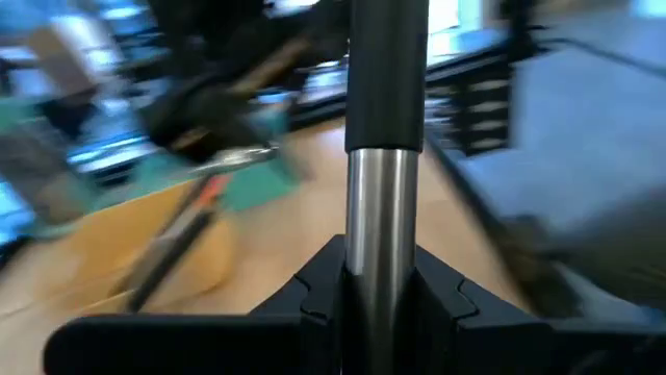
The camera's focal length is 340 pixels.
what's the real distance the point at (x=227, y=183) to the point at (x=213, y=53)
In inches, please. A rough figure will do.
about 11in

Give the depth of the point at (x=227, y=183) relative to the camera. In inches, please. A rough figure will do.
about 19in

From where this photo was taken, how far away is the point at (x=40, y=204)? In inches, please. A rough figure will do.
about 22in

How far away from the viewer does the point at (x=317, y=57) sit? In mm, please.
about 212mm

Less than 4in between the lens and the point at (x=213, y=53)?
no

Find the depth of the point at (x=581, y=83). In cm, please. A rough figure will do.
about 198cm

